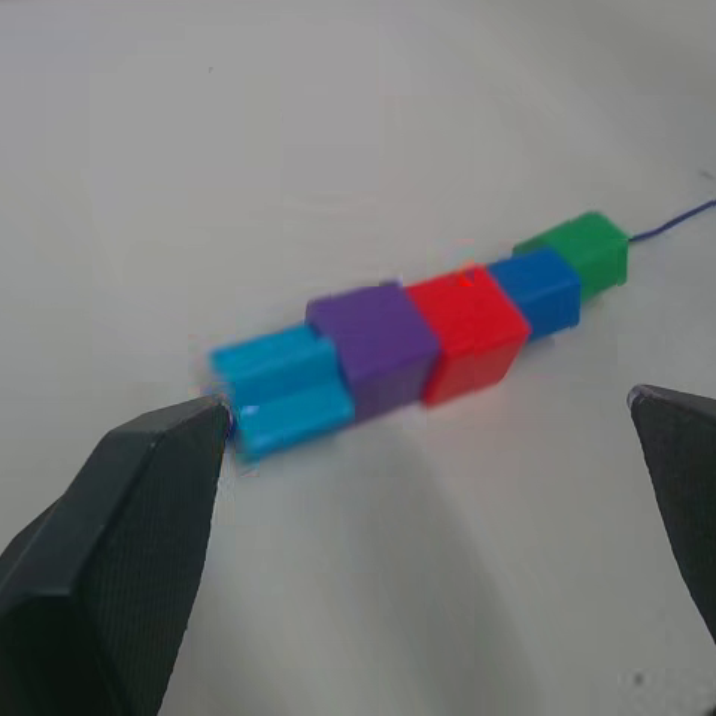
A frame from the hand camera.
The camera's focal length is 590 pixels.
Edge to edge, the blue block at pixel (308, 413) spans 0.5 in.
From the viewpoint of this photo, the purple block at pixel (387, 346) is 6.7 in away.
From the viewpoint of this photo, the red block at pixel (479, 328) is 7.0 in away.
